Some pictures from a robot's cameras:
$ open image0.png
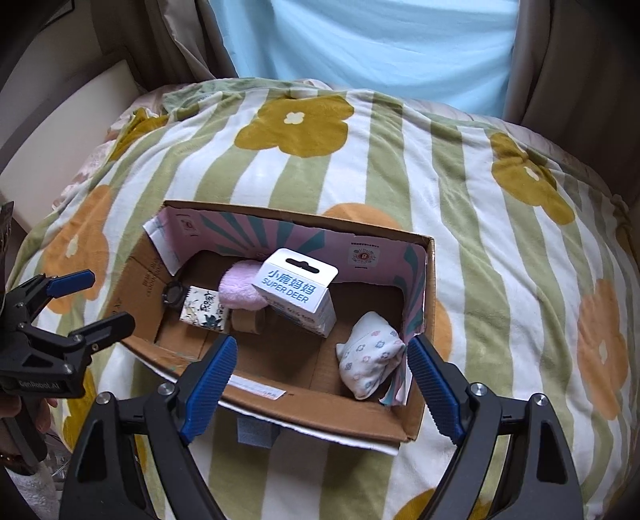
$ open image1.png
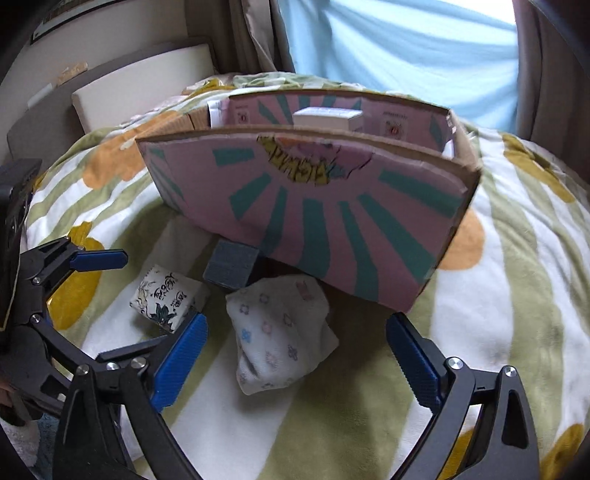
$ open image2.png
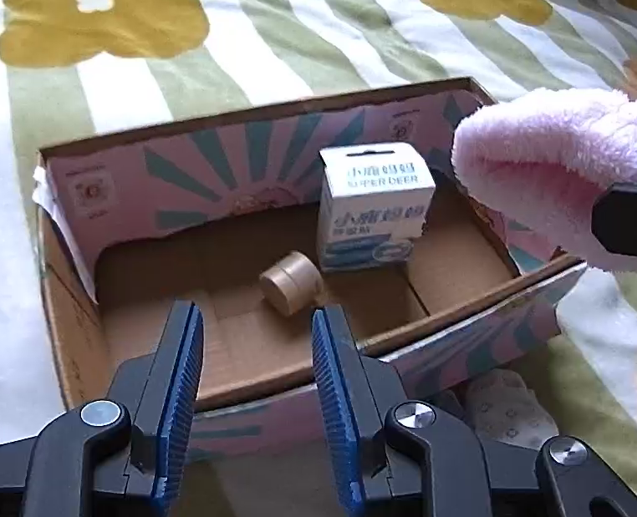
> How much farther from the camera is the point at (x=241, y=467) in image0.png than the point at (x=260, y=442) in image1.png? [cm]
10.9 cm
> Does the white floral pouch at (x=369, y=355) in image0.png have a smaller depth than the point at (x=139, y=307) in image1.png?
No
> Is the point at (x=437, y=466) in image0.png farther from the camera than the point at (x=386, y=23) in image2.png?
No
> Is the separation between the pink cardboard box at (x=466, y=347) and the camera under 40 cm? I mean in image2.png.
Yes
